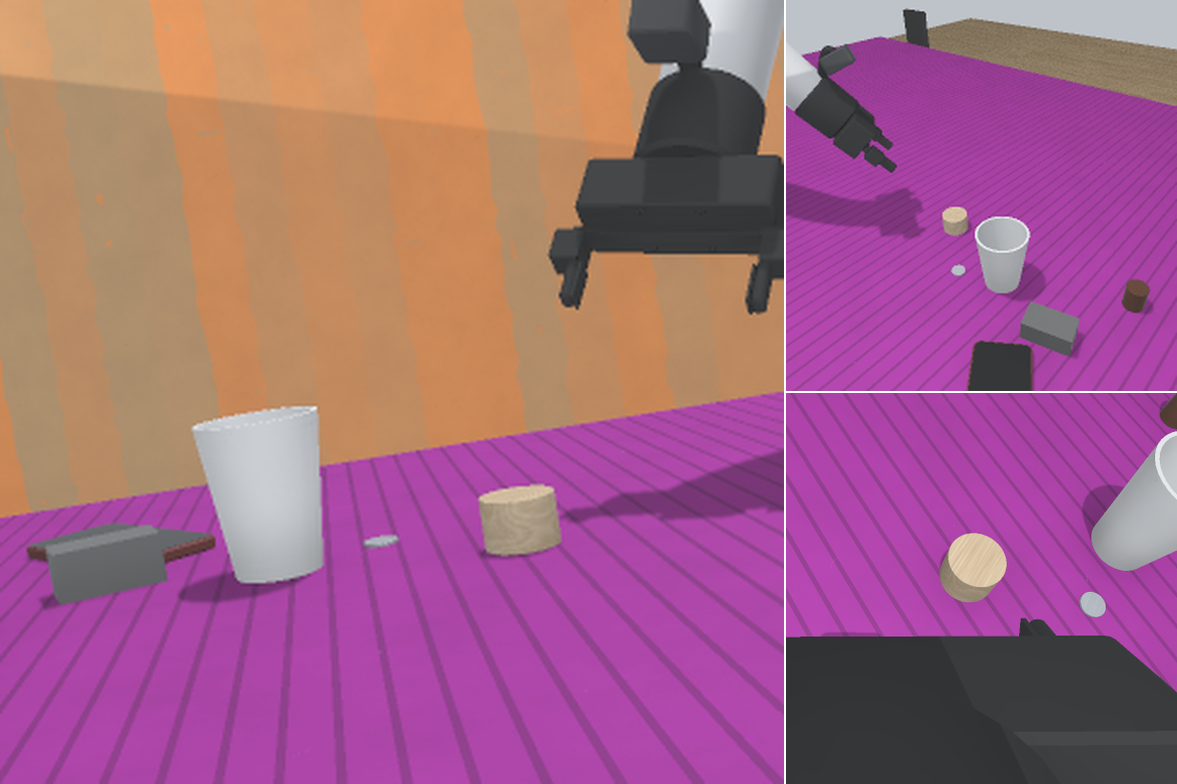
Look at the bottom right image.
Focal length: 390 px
How much is the distance from the cup at [1162, 514] to the spot at [873, 497], in cm?
19.5 centimetres.
What is the distance between the camera and the cup at [1162, 514], in cm?
26.6 centimetres.
which one closer to camera, the cylinder at [973, 567] or the coin at [1093, 604]?
The cylinder.
The spot at [1035, 580] — depth, in cm?
30.6 centimetres.
Let me know the depth of the spot at [1149, 402]. I need it in cm.
43.0 centimetres.
Does the spot at [970, 422] lie farther from the camera than the spot at [831, 498]?
Yes.
